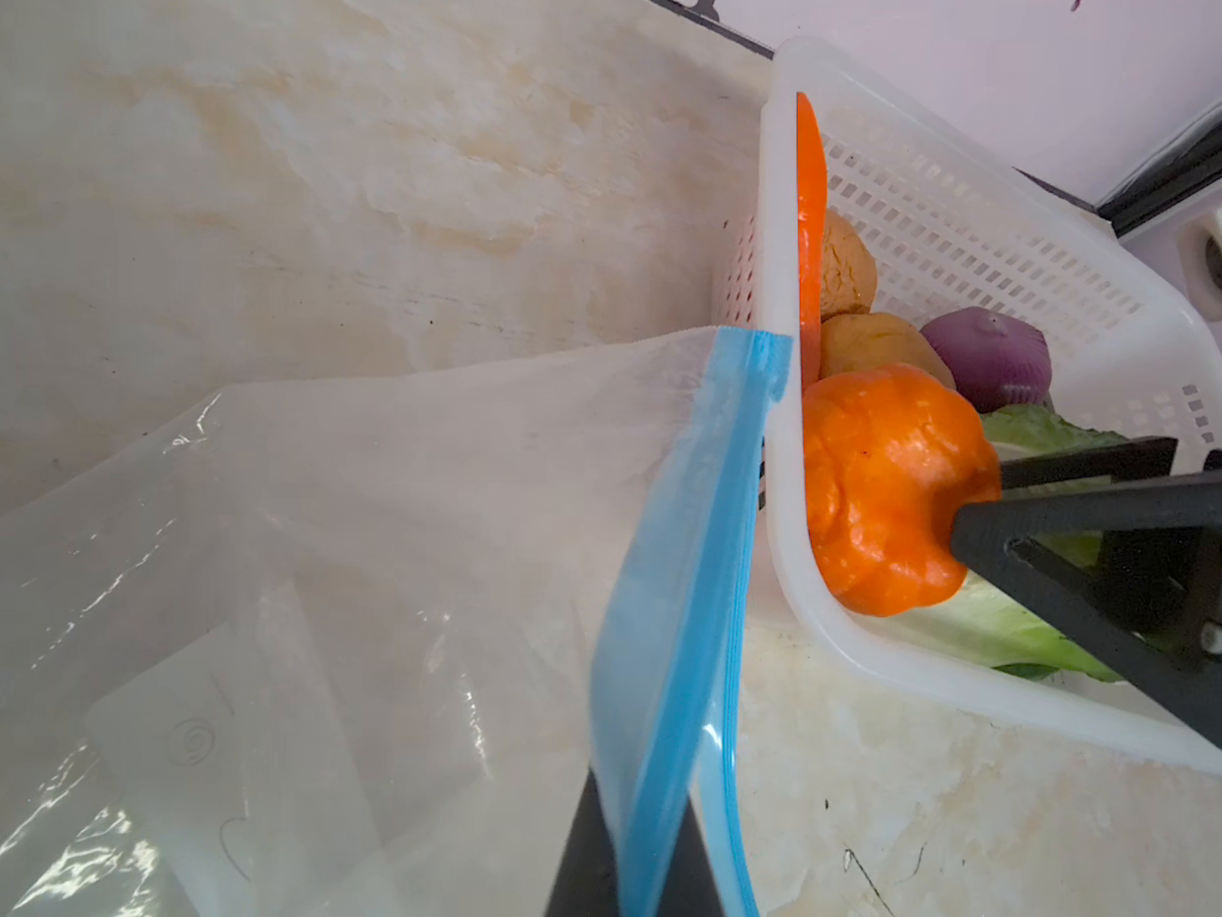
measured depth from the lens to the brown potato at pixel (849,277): 33.4 centimeters
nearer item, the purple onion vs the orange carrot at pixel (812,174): The orange carrot
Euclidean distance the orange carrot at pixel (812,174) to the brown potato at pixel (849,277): 5.9 centimeters
